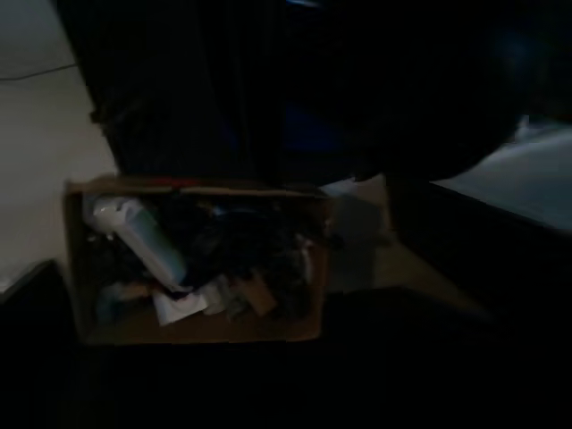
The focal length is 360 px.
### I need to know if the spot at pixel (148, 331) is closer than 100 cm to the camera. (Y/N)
Y

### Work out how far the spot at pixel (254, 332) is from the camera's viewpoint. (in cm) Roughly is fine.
64

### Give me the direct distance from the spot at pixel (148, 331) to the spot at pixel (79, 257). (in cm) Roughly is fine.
17

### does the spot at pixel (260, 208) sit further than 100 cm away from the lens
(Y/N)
N

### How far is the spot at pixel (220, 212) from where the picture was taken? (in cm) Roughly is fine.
58

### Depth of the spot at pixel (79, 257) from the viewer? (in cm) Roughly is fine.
55

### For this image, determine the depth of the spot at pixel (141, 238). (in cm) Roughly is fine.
52

